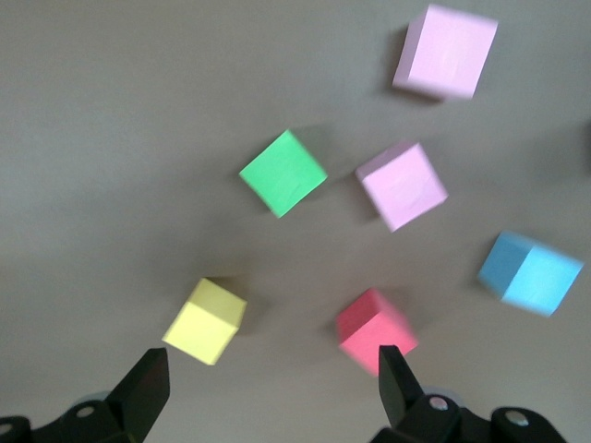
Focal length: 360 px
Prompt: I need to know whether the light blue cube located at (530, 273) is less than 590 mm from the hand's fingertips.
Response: yes

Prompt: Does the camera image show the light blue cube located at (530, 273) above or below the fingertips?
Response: above

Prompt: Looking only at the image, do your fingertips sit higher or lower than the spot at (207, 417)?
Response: higher

